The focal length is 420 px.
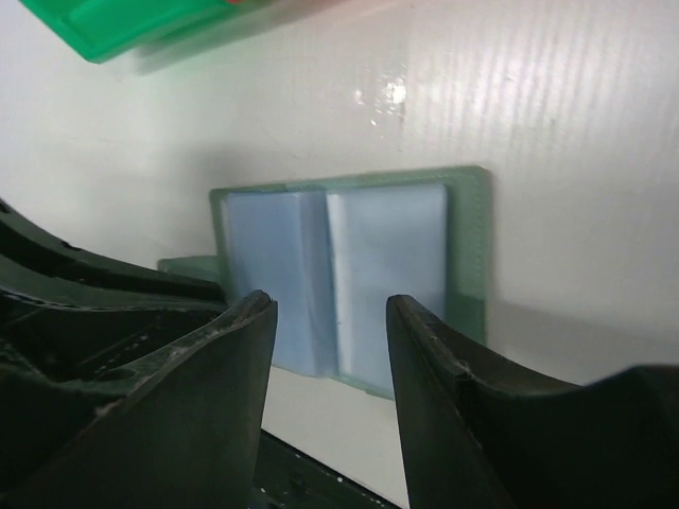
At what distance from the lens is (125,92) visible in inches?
10.65

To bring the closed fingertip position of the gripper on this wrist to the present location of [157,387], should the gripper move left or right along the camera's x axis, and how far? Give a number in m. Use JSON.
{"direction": "left", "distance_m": 0.026}

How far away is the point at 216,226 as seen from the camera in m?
0.242

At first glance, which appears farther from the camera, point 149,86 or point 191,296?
point 149,86

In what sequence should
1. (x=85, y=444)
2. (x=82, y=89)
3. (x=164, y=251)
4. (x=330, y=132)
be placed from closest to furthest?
(x=85, y=444) < (x=330, y=132) < (x=164, y=251) < (x=82, y=89)

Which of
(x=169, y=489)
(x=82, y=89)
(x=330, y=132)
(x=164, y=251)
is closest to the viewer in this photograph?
(x=169, y=489)

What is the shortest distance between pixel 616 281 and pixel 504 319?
1.65 inches

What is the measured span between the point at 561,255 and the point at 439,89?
7.9cm

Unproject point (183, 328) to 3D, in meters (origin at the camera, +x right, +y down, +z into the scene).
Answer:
(-0.076, 0.034, 0.200)

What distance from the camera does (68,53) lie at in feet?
0.988

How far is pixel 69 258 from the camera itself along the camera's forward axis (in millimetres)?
189

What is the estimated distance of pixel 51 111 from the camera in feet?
1.080

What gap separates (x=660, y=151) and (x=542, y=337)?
0.076m

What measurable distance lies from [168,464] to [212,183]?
0.200 m

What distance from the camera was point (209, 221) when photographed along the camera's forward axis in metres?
0.245

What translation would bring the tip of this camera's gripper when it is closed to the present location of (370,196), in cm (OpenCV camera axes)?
(1.7, -4.7, 3.7)

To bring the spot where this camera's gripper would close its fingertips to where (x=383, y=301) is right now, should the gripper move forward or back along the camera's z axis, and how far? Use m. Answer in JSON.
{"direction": "forward", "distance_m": 0.041}

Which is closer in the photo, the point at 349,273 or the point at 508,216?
the point at 508,216

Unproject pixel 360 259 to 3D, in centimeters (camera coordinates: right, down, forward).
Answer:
(1.0, 0.0, 19.3)

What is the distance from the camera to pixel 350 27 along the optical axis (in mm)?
179

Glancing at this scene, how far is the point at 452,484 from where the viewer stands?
7.1 centimetres

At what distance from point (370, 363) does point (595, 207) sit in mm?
116

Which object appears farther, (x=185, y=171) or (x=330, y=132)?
(x=185, y=171)

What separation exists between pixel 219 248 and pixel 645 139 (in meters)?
0.206

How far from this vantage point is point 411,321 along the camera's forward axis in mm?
109

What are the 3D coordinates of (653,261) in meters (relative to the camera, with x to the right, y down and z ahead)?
(0.106, 0.001, 0.137)

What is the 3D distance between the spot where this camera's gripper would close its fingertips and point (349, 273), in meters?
0.049
